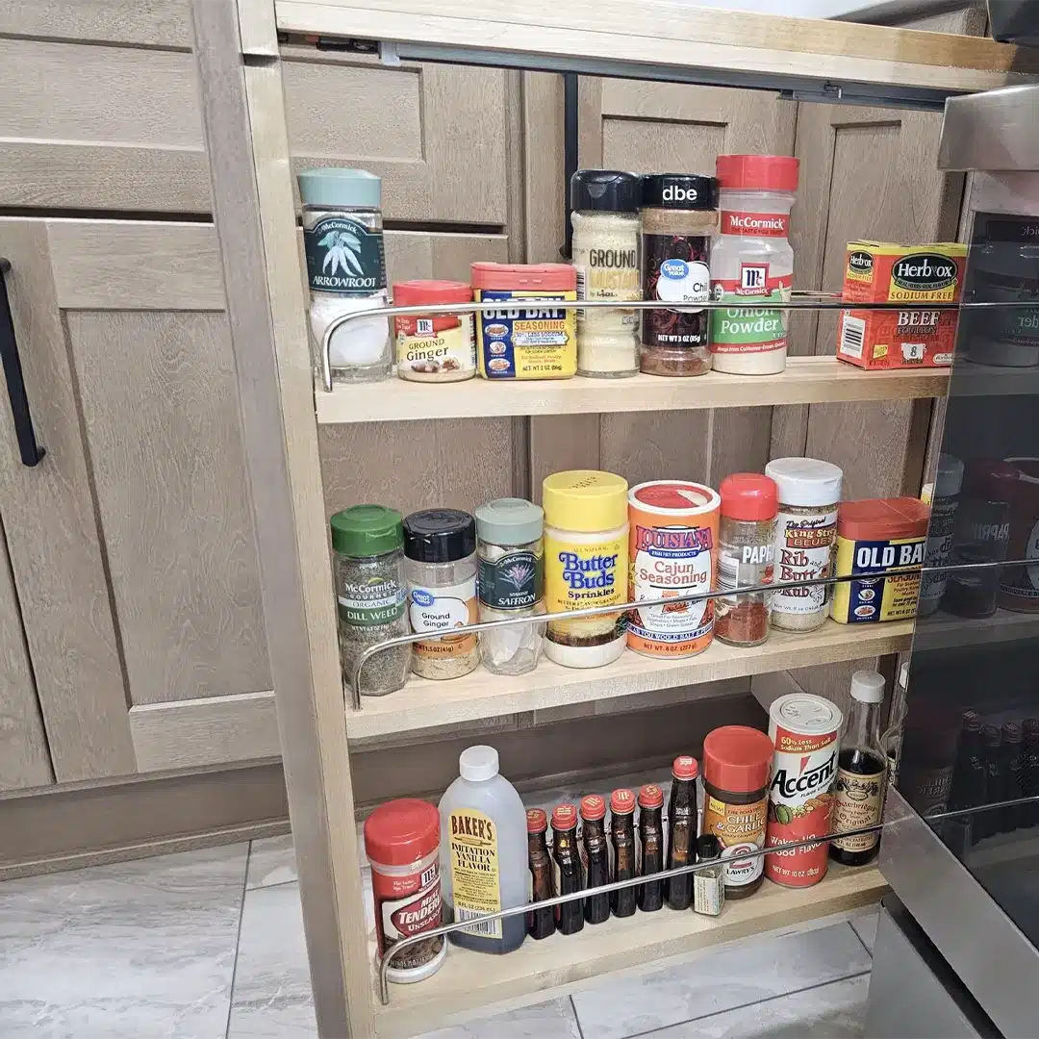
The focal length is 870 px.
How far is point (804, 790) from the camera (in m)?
0.898
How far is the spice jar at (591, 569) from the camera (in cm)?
75.8
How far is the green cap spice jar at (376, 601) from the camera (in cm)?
71.5
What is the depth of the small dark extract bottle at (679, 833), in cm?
88.1
